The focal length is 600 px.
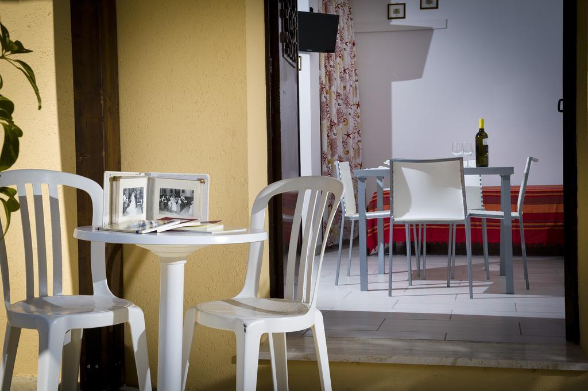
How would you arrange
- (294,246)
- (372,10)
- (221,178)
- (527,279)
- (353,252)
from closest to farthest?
1. (294,246)
2. (221,178)
3. (527,279)
4. (353,252)
5. (372,10)

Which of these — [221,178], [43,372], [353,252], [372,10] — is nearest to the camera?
[43,372]

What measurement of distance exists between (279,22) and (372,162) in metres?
4.45

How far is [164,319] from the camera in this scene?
1.78 metres

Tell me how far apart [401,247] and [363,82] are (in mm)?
2170

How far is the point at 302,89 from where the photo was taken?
5660 millimetres

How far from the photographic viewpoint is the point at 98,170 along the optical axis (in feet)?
7.70

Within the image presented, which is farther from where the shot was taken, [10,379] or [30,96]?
[30,96]

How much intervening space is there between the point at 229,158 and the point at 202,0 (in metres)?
0.63

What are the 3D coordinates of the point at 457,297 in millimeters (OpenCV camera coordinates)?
(943, 590, 3459)

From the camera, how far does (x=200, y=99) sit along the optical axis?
2385 mm

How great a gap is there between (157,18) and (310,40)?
3009mm

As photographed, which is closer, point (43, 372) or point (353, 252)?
point (43, 372)

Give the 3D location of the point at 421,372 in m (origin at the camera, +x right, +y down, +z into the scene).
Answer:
(0.47, 0.65, 2.21)

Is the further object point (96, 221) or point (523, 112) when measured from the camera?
point (523, 112)

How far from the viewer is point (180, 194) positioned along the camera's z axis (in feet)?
5.97

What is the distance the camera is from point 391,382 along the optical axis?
223 cm

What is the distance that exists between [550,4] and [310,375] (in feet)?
17.7

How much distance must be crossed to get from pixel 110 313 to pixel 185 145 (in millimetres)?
836

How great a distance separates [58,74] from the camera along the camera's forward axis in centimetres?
244

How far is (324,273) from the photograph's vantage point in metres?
4.48

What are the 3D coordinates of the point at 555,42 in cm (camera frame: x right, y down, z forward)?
(273, -160, 625)

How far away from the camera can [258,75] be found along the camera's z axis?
7.93 ft
